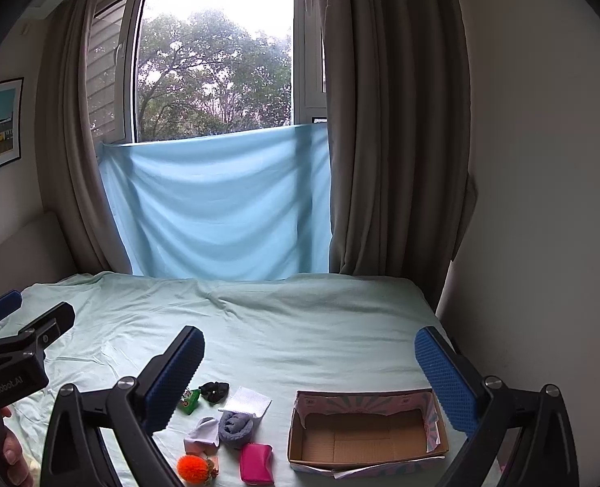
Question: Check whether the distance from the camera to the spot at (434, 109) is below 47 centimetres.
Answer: no

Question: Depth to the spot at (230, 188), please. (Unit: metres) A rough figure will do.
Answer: I'd estimate 1.06 metres.

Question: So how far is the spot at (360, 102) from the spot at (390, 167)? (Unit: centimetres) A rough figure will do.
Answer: I'd say 26 centimetres.

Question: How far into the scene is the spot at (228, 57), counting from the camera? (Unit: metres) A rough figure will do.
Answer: 0.86 metres or so.

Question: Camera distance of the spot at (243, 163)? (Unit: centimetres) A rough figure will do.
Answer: Close to 102 centimetres.

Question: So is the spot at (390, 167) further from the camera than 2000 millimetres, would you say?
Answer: no

